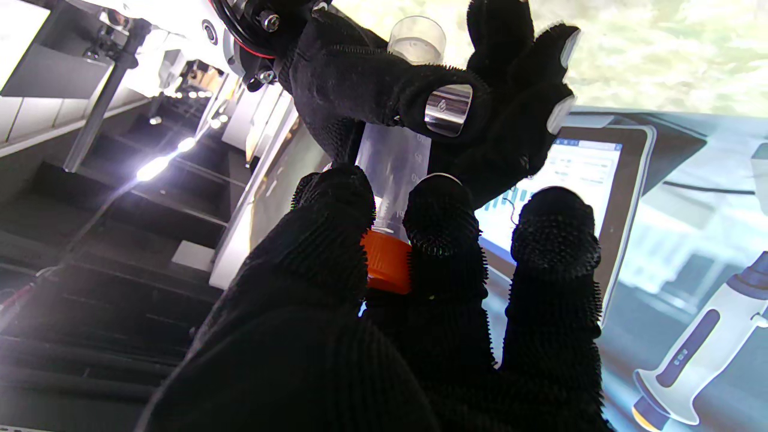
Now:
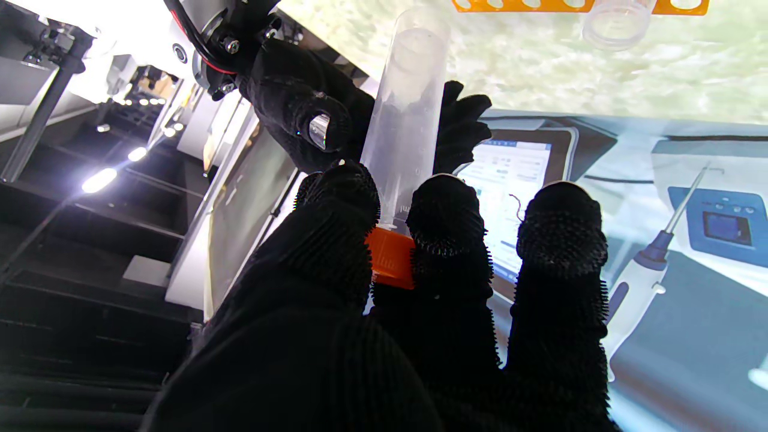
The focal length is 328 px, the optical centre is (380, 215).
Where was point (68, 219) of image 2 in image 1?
[124, 204]
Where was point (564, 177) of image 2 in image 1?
[637, 183]
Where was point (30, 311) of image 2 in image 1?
[91, 288]
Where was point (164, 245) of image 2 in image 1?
[209, 232]
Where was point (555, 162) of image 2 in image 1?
[627, 165]
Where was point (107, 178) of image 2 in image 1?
[159, 167]
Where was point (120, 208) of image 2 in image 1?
[171, 195]
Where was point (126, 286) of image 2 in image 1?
[174, 269]
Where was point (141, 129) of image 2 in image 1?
[190, 121]
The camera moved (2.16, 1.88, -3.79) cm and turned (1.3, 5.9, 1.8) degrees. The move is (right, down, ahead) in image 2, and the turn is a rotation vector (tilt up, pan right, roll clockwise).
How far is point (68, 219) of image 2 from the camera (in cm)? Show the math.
Same point in image 1: (124, 204)
Lens distortion: small
Corrected for the turn = (124, 204) rotated by (-1.3, -5.9, -1.8) degrees = (65, 220)
Shift in x = 65 − 68 = -3 px, too small to triangulate
Estimated depth ≈ 343.7 cm
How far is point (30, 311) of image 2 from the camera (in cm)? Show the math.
Same point in image 1: (91, 288)
Lens distortion: small
Corrected for the turn = (91, 288) rotated by (-1.3, -5.9, -1.8) degrees = (26, 315)
Shift in x = 26 − 30 = -4 px, too small to triangulate
Estimated depth ≈ 261.8 cm
